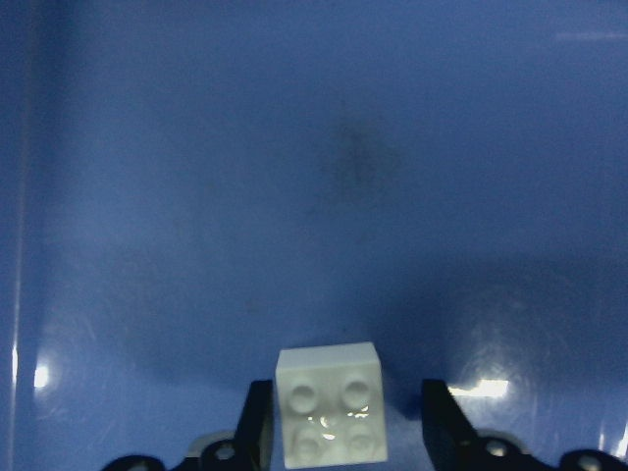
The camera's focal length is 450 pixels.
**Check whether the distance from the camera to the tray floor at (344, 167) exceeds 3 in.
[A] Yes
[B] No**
A

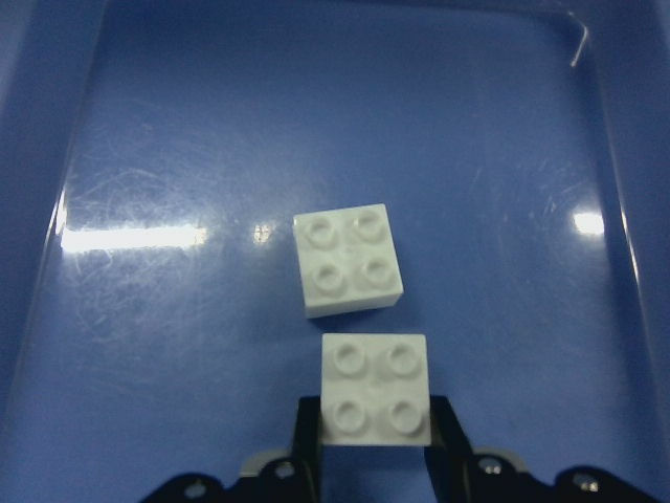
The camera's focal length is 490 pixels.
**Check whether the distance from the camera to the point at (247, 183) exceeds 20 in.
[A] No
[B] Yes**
A

